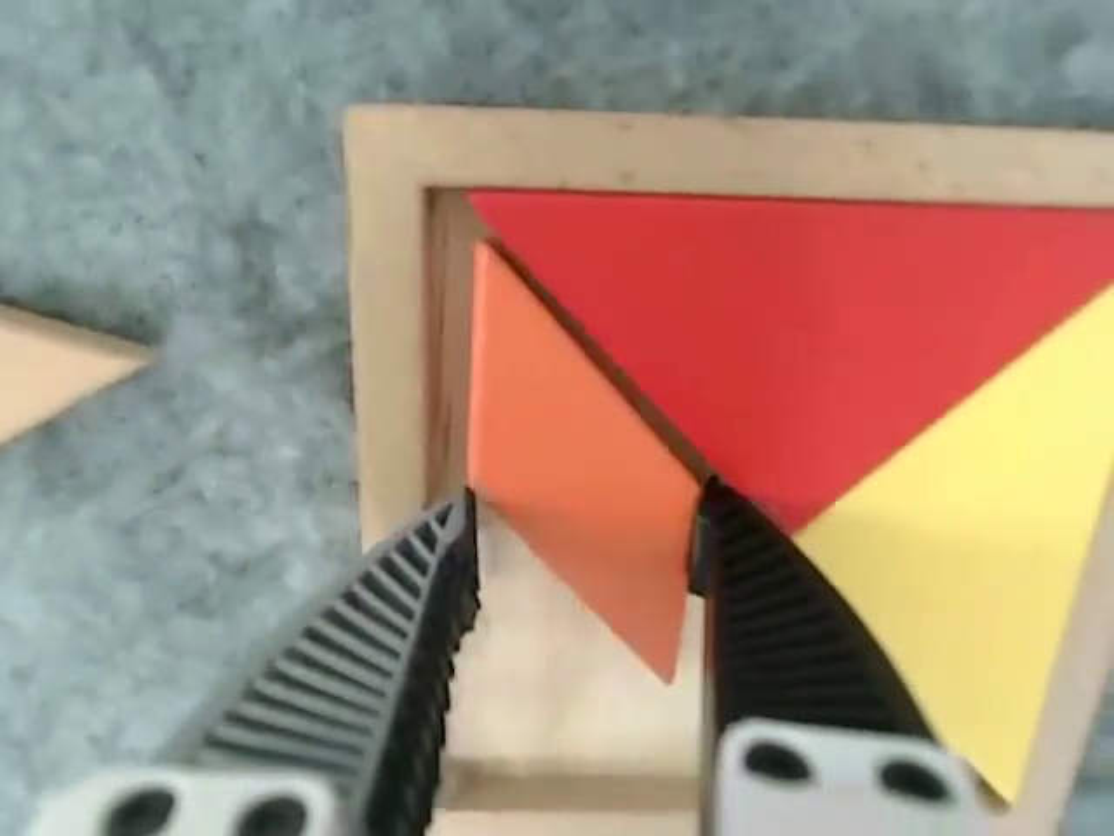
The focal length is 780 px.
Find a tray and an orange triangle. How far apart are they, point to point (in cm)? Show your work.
Tray: pixel (387, 314), depth: about 10.8 cm
Orange triangle: pixel (566, 472), depth: about 12.0 cm
Offset in the image plane: about 3.4 cm
Depth offset = 12.0 - 10.8 = 1.2 cm
Straight-line distance = sqrt(offset in the image plane^2 + depth offset^2) = sqrt(3.4^2 + 1.2^2) = 3.6 cm
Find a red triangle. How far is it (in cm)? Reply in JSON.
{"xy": [784, 333], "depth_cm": 11.2}
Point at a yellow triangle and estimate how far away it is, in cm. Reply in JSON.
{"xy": [949, 594], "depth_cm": 12.7}
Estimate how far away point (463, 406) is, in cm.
12.0
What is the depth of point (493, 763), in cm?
14.2
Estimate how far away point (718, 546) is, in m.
0.11
